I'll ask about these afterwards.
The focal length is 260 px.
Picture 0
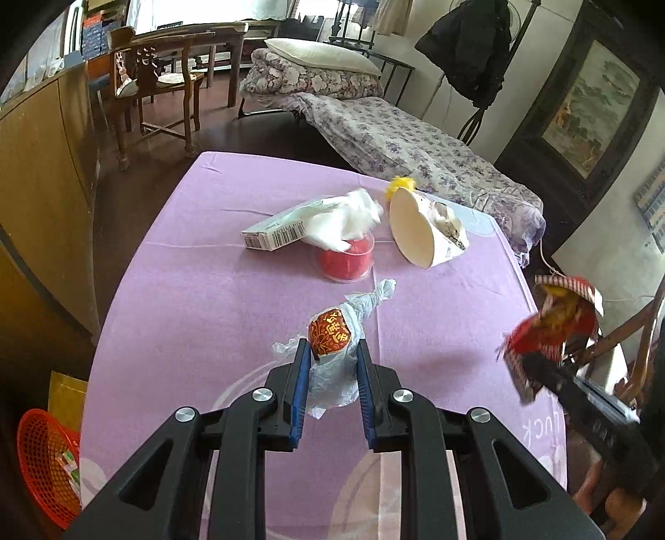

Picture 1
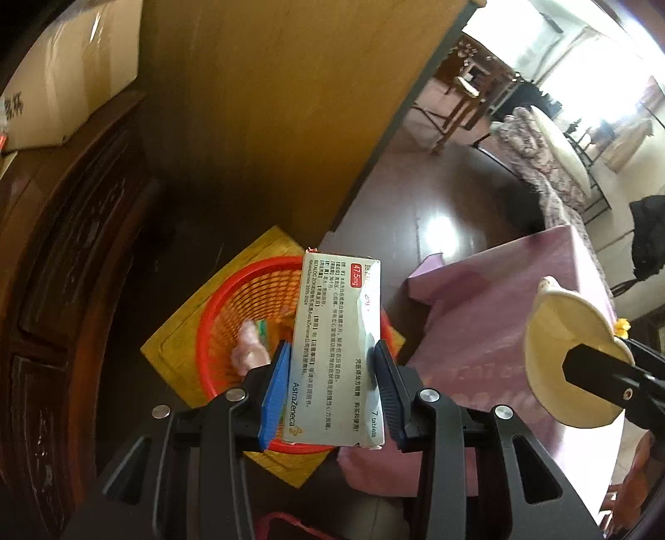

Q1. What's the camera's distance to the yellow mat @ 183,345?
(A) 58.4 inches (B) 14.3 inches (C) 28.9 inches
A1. (B) 14.3 inches

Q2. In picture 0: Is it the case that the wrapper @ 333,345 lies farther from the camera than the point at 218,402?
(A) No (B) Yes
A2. (A) No

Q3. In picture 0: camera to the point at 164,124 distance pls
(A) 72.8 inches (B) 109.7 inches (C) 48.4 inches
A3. (C) 48.4 inches

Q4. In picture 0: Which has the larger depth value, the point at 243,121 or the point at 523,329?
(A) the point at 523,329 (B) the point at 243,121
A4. (B) the point at 243,121

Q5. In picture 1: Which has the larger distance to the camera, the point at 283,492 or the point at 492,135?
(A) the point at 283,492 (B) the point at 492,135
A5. (B) the point at 492,135

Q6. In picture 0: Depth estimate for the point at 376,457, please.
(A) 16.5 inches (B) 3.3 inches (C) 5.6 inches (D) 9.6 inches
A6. (C) 5.6 inches

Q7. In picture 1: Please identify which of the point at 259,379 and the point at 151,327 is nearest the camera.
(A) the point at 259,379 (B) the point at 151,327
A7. (A) the point at 259,379

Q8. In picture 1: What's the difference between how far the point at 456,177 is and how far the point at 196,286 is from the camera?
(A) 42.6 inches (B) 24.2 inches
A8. (B) 24.2 inches

